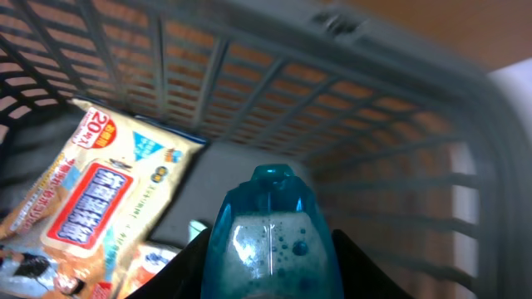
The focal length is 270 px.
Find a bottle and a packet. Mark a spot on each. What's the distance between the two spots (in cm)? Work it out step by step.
Bottle: at (270, 261), depth ≈ 7.0 cm
Packet: at (84, 217), depth ≈ 26.5 cm
Offset in the image plane ≈ 18.7 cm
Depth offset = 26.5 - 7.0 = 19.5 cm
Total distance = sqrt(offset in the image plane^2 + depth offset^2) = sqrt(18.7^2 + 19.5^2) = 27.0 cm
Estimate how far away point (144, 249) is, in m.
0.285
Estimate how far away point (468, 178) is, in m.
0.191
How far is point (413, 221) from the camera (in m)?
0.233
